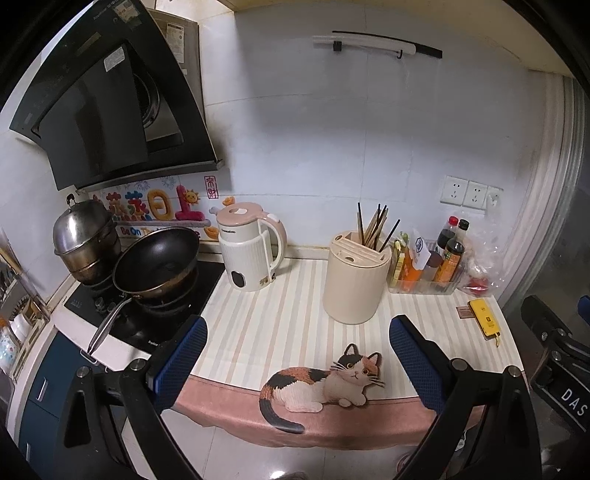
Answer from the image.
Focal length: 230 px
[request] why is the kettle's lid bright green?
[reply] it's not green, it's pinkish
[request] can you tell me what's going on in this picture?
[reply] it's a kitchen counter with a striped cover, a kettle, a holder of thin sticks, some bottles and a cat-shaped piece, next to a black stove with a pan and a pot, with gripper jaws in the foreground.
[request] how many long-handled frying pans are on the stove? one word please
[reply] one
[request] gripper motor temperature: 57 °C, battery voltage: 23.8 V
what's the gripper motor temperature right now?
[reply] the gripper motor is at 57 °c.
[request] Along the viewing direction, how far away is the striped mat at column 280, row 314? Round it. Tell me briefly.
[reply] I'd estimate 60 centimetres.
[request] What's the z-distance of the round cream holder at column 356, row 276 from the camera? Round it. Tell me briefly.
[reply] The camera is 46 centimetres from the round cream holder at column 356, row 276.
